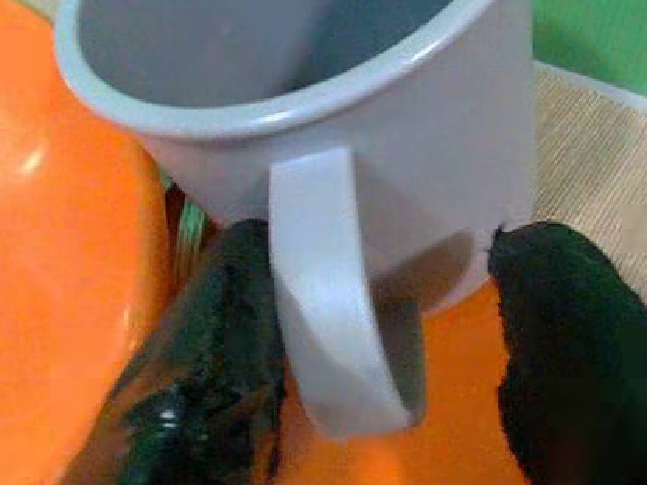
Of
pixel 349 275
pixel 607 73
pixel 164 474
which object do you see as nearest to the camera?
pixel 164 474

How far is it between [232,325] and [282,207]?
2.1 centimetres

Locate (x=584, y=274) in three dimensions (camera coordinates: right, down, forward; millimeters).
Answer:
(32, 4, 76)

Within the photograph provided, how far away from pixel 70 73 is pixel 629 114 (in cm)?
15.6

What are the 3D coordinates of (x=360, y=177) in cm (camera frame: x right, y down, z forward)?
(0.5, -0.9, 8.9)

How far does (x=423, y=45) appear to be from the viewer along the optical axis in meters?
0.08

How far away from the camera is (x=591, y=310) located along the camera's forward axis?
70 mm

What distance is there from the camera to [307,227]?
84 millimetres

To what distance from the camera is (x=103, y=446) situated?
6.1 centimetres

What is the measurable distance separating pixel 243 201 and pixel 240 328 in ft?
0.11

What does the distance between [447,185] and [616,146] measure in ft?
0.33

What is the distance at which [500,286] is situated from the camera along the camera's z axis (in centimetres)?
8.6

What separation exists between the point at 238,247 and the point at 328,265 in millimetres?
12

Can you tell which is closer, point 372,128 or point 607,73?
point 372,128

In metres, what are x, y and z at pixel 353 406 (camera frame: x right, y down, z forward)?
(0.004, 0.021, 0.081)

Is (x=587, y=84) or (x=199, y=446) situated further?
(x=587, y=84)

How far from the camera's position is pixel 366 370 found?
79 millimetres

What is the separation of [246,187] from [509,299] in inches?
1.66

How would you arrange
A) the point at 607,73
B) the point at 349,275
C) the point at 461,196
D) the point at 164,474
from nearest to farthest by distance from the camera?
the point at 164,474
the point at 349,275
the point at 461,196
the point at 607,73

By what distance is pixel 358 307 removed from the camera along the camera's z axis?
0.257 feet

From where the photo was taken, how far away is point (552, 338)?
2.92 inches

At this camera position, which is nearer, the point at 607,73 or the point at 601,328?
the point at 601,328

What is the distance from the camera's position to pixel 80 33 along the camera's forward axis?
0.11 m
